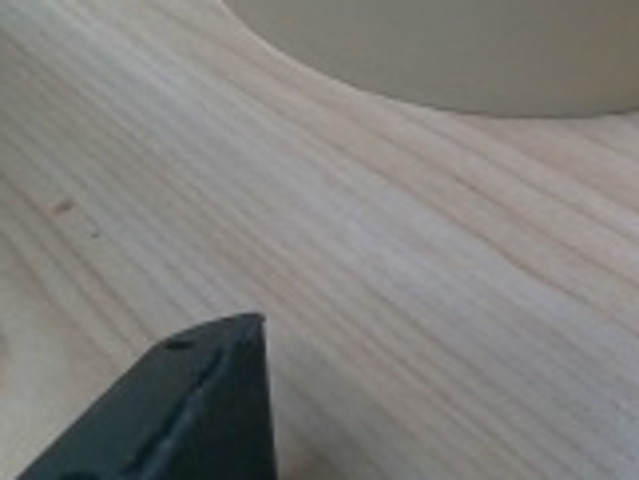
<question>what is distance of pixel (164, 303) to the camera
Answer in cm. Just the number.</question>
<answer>12.3</answer>
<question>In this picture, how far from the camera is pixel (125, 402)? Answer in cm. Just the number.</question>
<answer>7.4</answer>
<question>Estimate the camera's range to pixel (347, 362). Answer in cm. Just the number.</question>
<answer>11.3</answer>
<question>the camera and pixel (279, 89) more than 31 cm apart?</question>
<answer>no</answer>
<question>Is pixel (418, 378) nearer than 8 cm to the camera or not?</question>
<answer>no</answer>
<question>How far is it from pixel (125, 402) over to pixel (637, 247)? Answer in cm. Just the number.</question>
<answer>7.2</answer>
